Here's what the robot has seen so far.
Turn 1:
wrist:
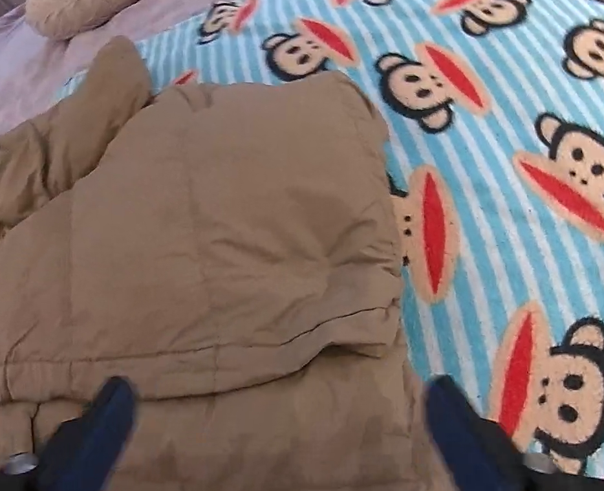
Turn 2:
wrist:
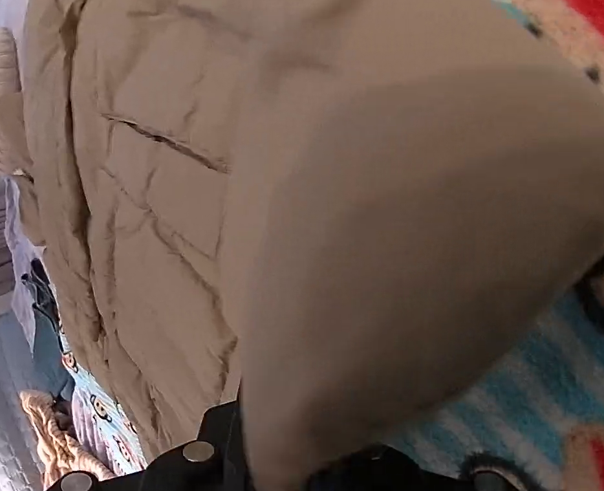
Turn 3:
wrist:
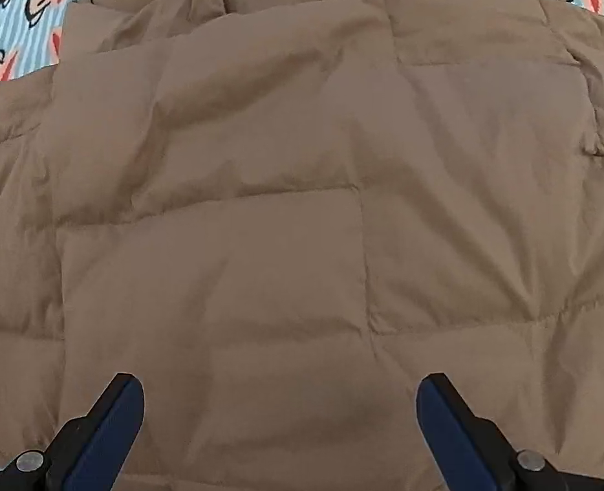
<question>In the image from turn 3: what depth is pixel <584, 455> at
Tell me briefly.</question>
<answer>Looks like 14.6 centimeters.</answer>
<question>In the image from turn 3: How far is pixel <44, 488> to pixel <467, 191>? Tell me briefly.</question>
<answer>Roughly 18.3 centimeters in a straight line.</answer>
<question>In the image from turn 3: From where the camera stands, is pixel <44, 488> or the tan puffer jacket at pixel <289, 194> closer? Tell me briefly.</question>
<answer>Closer: pixel <44, 488></answer>
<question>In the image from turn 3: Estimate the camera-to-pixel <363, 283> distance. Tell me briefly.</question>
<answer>Estimated at 16.5 centimeters.</answer>
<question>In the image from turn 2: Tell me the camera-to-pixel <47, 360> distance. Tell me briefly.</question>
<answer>I'd say 105.8 centimeters.</answer>
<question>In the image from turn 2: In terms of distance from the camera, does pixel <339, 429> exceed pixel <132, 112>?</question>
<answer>no</answer>
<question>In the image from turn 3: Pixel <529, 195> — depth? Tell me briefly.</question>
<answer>Pixel <529, 195> sits about 16.6 centimeters away.</answer>
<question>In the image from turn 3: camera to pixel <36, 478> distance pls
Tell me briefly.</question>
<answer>5.5 centimeters or so.</answer>
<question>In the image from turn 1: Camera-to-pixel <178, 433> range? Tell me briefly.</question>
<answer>Looks like 17.4 centimeters.</answer>
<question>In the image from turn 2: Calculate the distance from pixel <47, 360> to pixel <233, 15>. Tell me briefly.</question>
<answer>Looks like 132.2 centimeters.</answer>
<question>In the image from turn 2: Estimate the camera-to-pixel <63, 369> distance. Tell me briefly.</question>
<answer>105.2 centimeters.</answer>
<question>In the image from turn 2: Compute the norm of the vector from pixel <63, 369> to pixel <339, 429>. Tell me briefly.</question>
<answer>Best guess: 128.8 centimeters.</answer>
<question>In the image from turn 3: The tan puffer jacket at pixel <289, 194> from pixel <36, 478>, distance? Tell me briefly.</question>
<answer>Straight line: 14.5 centimeters.</answer>
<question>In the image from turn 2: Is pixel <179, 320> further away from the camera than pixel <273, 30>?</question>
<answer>yes</answer>
